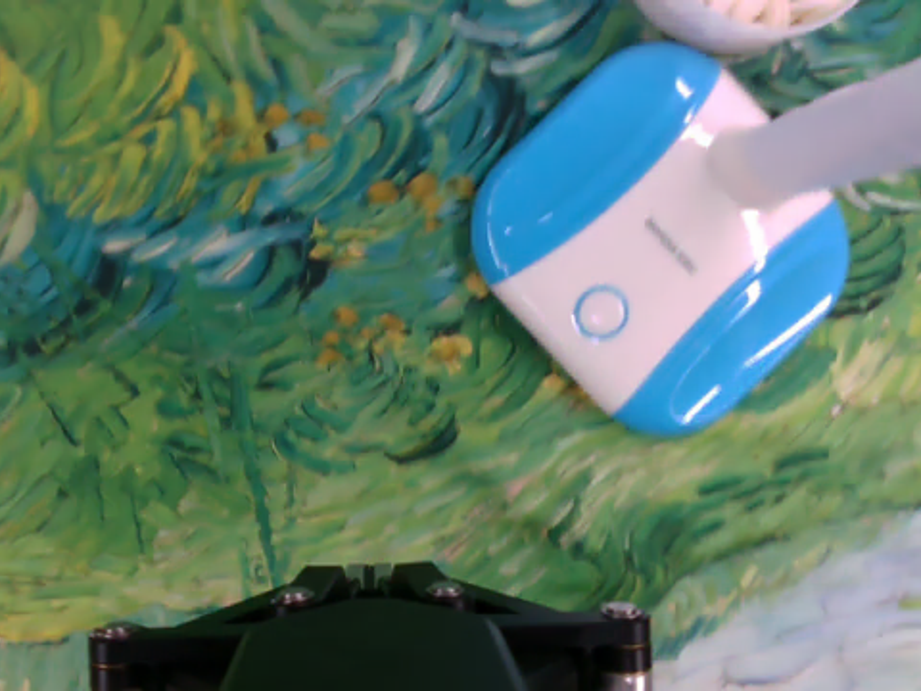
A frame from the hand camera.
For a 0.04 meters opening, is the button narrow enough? yes
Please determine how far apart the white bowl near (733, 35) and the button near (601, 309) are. 0.15 meters
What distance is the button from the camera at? 0.43 meters
